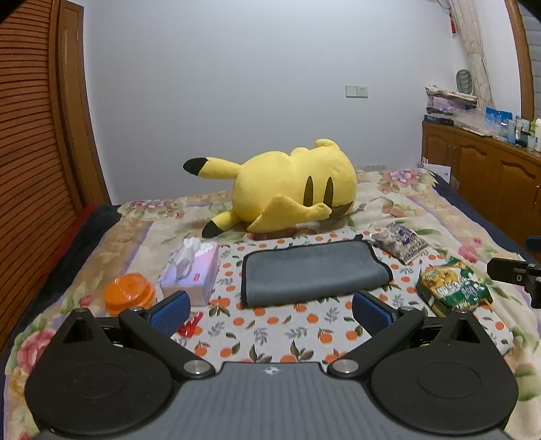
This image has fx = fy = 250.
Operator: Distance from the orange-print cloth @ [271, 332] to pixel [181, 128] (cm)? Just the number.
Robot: 161.8
